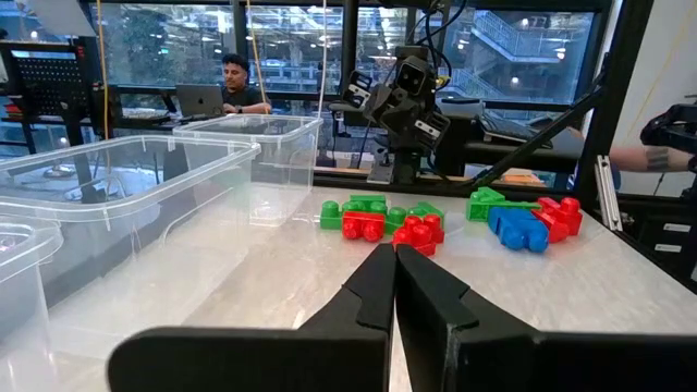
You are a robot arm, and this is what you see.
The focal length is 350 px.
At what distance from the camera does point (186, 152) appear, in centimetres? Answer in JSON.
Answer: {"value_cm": 46.3}
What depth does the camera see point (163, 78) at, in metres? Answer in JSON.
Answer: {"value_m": 3.443}
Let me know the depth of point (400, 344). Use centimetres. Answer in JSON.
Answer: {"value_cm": 32.6}
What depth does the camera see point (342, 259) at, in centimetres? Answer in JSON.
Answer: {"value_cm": 47.1}
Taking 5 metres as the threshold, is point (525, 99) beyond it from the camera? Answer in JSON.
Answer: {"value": false}
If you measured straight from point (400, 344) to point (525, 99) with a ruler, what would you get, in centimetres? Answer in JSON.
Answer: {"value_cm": 341.8}
